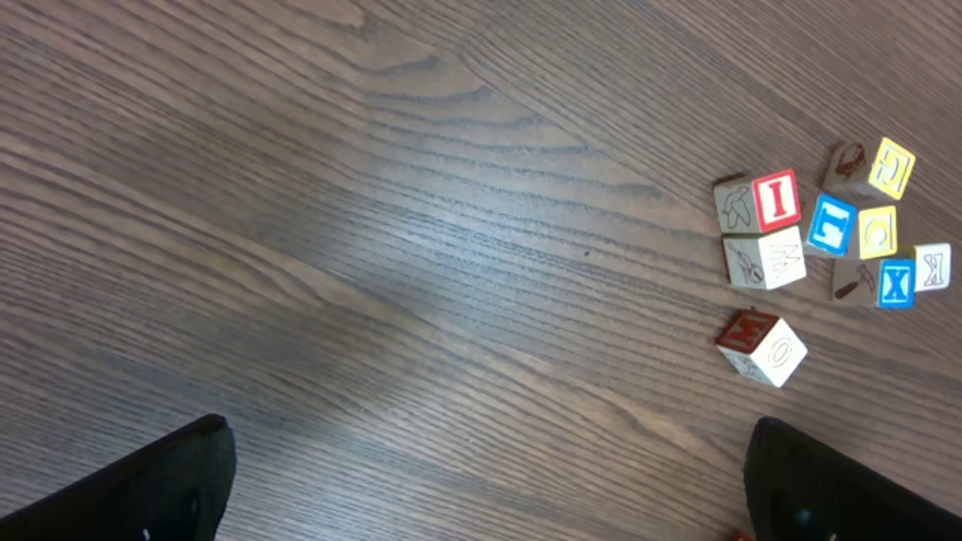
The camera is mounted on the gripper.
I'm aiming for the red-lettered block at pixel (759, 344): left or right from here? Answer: right
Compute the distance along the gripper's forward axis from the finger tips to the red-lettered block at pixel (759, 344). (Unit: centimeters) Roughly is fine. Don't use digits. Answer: sixteen centimetres
